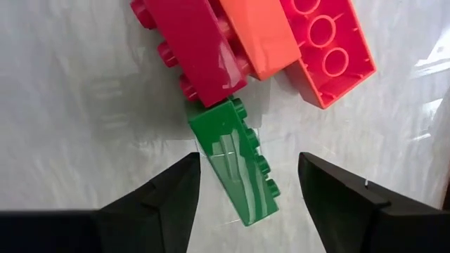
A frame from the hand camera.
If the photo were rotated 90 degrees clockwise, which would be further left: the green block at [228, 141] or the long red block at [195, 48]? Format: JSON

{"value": "the green block"}

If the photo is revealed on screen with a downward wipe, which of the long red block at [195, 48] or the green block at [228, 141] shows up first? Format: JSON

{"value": "the long red block"}

